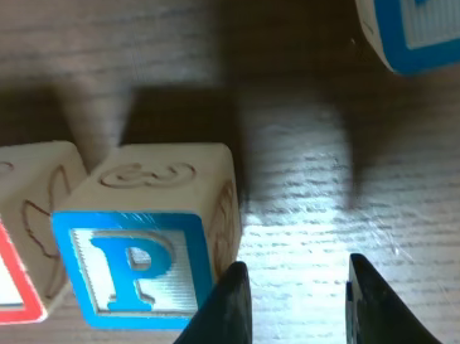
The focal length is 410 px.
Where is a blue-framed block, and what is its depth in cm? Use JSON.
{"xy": [111, 227], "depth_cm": 7.7}
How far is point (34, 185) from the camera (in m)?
0.088
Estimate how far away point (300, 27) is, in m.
0.090
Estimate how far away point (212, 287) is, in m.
0.083
